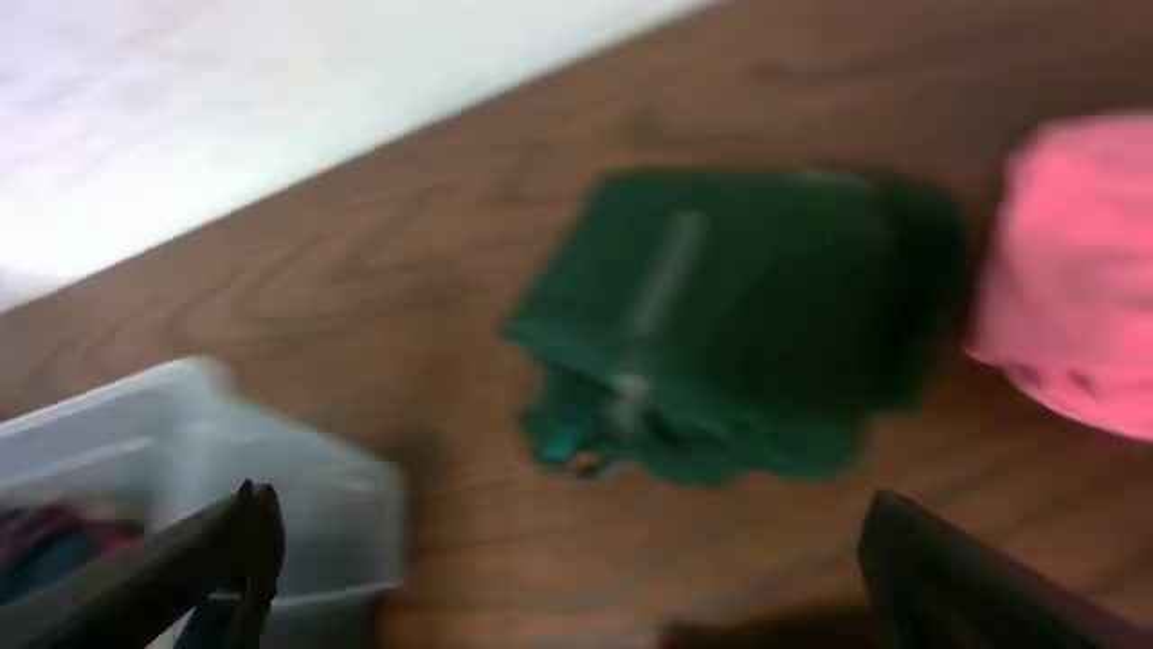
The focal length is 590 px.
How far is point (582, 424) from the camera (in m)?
0.259
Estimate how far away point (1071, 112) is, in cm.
24.7
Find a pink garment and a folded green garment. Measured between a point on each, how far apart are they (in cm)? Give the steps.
Pink garment: at (1072, 296), depth ≈ 19.2 cm
Folded green garment: at (739, 325), depth ≈ 22.3 cm
Gap in the image plane ≈ 10.2 cm
Depth gap = 22.3 - 19.2 = 3.1 cm
Total distance = √(gap in the image plane² + depth gap²) = √(10.2² + 3.1²) = 10.7 cm
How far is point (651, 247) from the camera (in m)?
0.260
